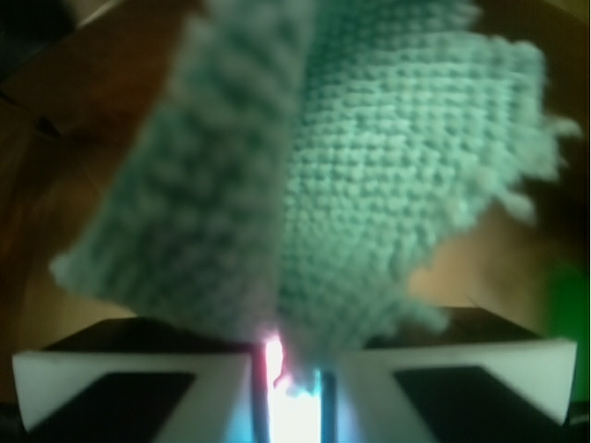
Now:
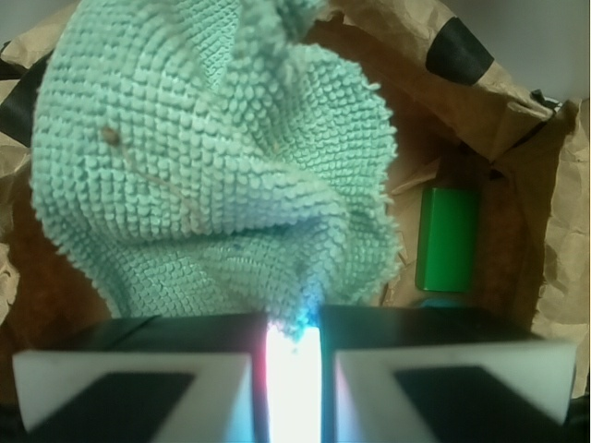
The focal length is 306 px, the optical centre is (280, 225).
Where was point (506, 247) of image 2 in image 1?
out of view
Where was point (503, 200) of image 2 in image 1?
out of view
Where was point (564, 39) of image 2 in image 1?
out of view
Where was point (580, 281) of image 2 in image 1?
out of view
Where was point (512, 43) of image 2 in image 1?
out of view
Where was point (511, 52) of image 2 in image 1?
out of view
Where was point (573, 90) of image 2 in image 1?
out of view
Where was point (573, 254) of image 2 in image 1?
out of view
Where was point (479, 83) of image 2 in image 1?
out of view
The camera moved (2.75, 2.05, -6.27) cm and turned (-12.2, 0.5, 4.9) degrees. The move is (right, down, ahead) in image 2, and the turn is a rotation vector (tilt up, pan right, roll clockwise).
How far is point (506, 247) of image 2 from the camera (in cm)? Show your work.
In image 1: out of view, so can't triangulate
Estimated depth ≈ 17.8 cm
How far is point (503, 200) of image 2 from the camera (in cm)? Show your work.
In image 1: out of view, so can't triangulate
Estimated depth ≈ 17.6 cm
